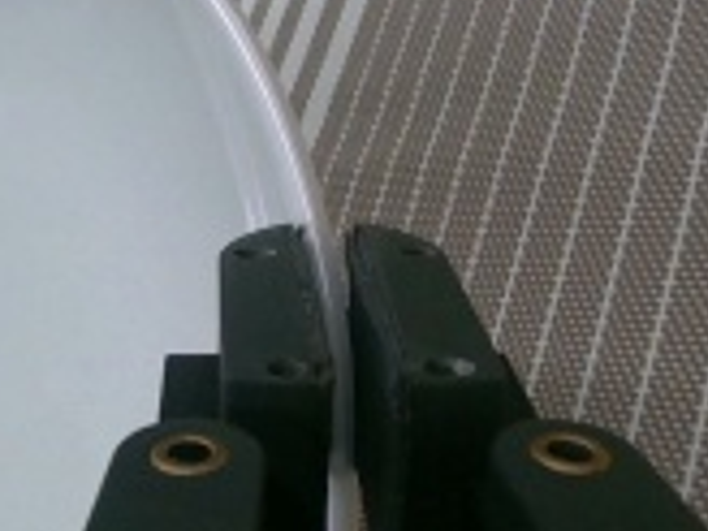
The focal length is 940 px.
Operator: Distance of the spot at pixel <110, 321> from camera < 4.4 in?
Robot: no
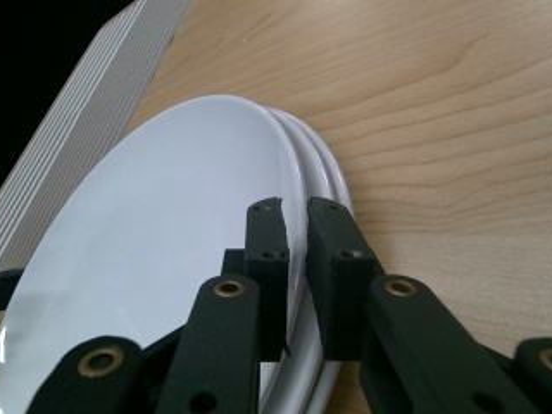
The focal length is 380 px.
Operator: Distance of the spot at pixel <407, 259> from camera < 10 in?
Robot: yes
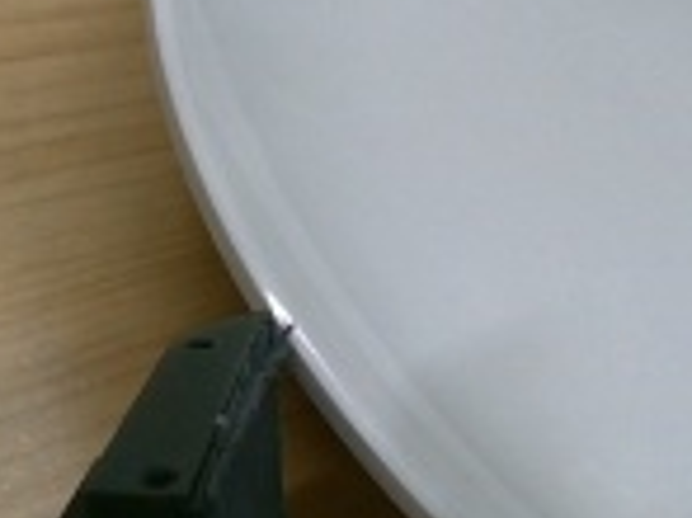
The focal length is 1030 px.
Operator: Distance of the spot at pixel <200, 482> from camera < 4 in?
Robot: yes
